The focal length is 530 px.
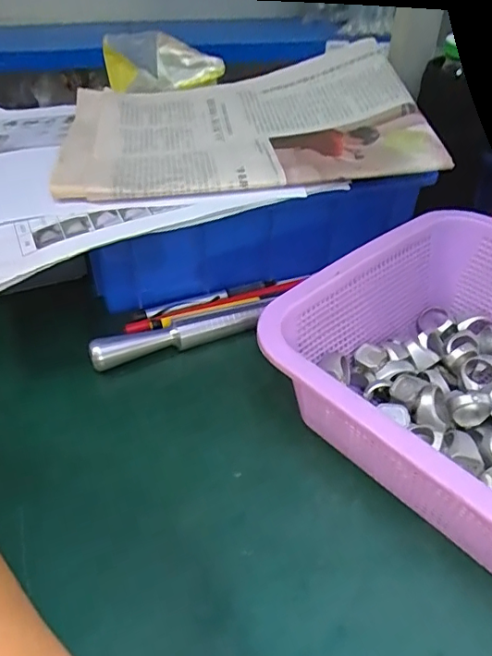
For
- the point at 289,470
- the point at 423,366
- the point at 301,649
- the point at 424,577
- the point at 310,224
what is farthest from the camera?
the point at 310,224

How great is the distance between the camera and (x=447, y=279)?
38.8cm

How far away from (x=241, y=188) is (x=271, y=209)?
0.026m

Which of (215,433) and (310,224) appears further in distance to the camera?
(310,224)

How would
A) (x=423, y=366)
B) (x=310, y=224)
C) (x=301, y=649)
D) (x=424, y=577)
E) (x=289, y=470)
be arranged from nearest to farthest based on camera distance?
1. (x=301, y=649)
2. (x=424, y=577)
3. (x=289, y=470)
4. (x=423, y=366)
5. (x=310, y=224)

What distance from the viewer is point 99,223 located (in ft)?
1.115

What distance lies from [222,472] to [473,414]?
0.151m

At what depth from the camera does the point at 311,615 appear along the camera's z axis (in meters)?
0.251

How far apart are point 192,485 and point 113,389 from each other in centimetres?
9.5

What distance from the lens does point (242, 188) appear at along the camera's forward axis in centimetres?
35.9

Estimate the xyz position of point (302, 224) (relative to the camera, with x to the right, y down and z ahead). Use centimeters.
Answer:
(4.3, -7.9, 40.0)

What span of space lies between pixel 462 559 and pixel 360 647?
0.238 ft

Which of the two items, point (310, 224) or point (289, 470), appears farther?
point (310, 224)

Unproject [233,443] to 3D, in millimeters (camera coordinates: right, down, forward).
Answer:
(-8, 72, 325)

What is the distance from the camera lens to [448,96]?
1.503ft

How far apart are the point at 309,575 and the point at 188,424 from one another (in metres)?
0.114

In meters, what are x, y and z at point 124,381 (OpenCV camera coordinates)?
(-0.084, 0.037, 0.361)

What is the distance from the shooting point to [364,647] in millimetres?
242

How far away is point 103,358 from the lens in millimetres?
355

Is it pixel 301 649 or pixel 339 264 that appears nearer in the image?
pixel 301 649

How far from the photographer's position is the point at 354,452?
0.304m

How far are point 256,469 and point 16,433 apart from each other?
0.483 feet

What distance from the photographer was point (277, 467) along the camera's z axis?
1.030 ft
